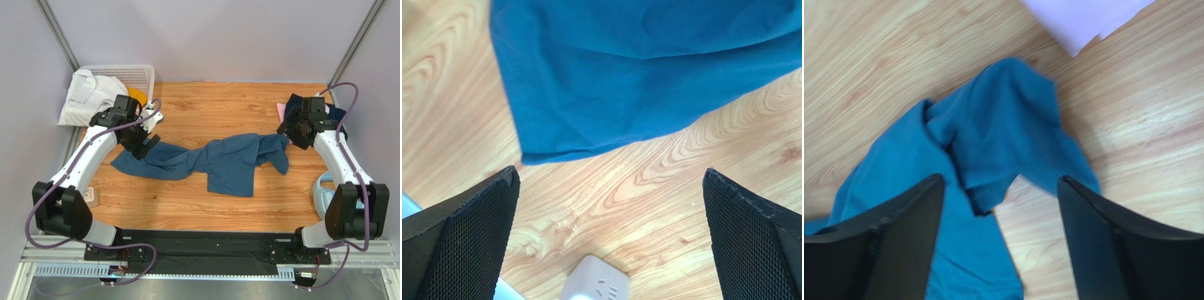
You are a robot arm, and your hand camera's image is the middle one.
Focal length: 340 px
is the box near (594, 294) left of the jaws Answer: yes
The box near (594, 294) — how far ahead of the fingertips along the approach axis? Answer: about 0.8 cm
